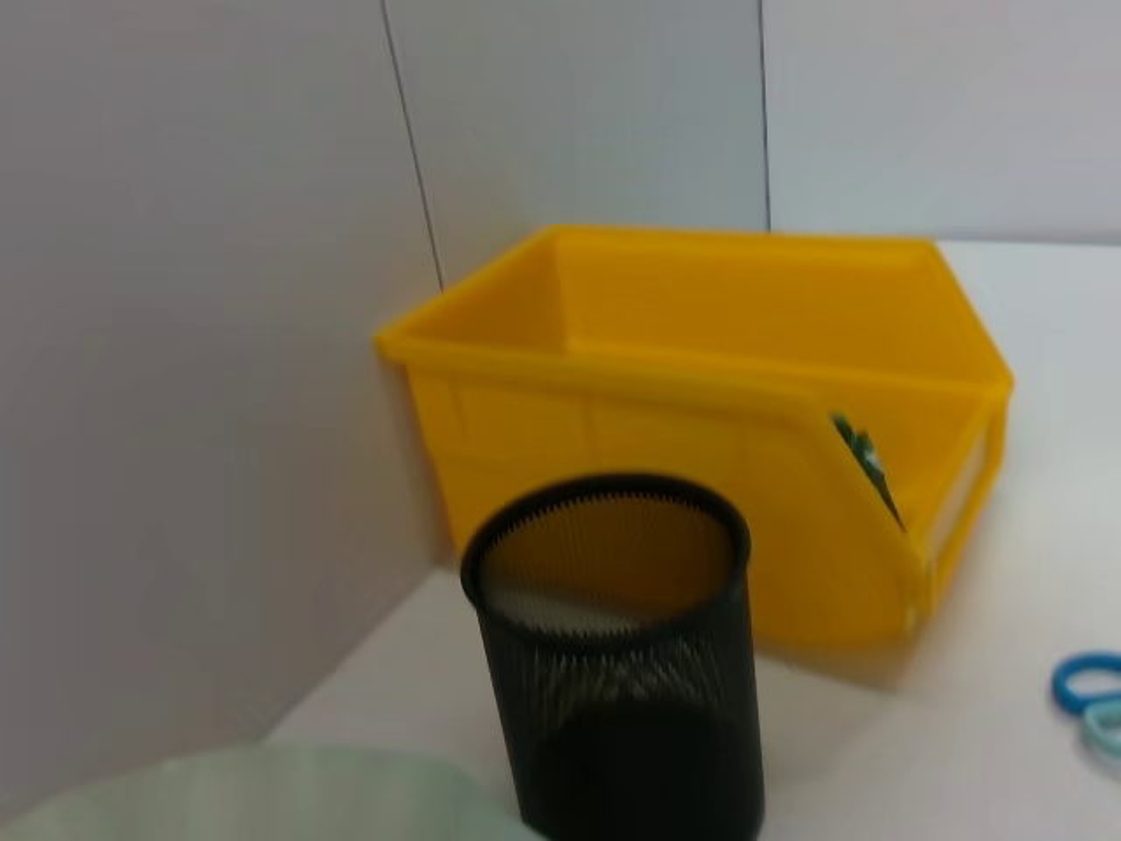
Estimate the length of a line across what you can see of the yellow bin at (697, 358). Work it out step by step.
Physical span ≈ 23.8 cm
Opposite edges: (421, 427), (1000, 449)
Span in the image = √((1000 − 421)² + (449 − 427)²) = 579 px
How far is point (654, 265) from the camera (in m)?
0.49
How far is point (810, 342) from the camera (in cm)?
47.0
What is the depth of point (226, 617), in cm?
38.1
